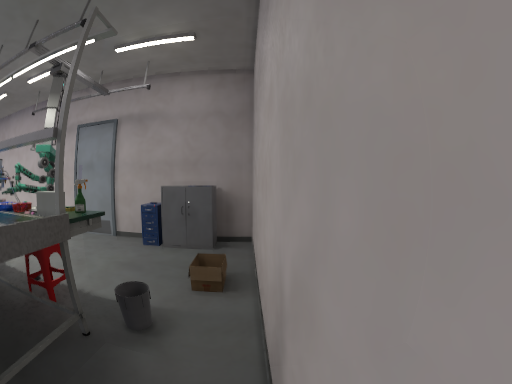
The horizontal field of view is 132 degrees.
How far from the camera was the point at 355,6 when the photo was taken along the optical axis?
15.8 cm

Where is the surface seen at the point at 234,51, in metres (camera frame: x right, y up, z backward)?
(-0.317, 2.072, -2.825)

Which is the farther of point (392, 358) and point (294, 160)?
point (294, 160)

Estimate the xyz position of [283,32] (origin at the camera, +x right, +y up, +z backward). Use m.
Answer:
(0.086, 0.499, -0.570)

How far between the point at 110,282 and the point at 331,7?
238.1 centimetres

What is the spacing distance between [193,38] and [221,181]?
216.6 cm

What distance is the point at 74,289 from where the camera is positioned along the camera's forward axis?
90.3 centimetres

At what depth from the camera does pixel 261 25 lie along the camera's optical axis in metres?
1.537

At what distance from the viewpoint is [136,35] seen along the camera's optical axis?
2.117 meters

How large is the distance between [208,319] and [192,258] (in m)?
1.361

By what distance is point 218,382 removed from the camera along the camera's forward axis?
78.1 cm

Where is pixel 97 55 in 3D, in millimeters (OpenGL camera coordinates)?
(-2401, 2068, -2316)

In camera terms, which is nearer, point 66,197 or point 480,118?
point 480,118

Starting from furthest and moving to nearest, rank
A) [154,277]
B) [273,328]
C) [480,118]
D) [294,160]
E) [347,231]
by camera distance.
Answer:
[154,277] > [273,328] > [294,160] > [347,231] > [480,118]

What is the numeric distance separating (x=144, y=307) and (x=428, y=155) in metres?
1.511

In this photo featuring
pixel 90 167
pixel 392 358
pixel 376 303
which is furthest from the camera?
pixel 90 167

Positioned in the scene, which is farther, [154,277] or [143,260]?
[143,260]

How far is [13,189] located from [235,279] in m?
2.359

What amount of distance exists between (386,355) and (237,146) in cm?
346.5

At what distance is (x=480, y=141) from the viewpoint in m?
0.065

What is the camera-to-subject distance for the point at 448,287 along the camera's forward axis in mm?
81

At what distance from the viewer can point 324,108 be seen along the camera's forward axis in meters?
0.289

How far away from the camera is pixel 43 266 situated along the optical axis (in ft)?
3.595
